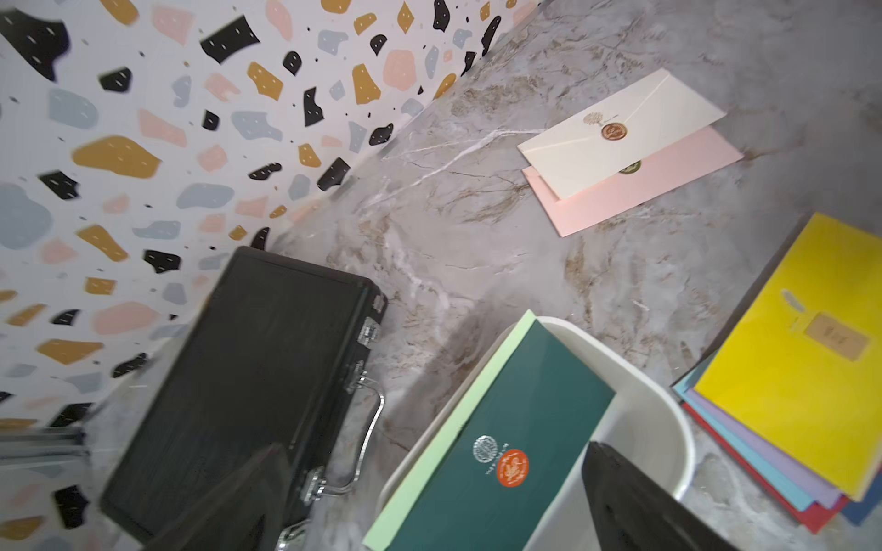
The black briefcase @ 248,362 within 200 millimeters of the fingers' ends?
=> nope
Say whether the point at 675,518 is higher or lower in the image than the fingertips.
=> lower
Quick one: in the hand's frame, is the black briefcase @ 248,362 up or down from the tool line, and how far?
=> down 127 millimeters
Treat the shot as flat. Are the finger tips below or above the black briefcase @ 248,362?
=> below
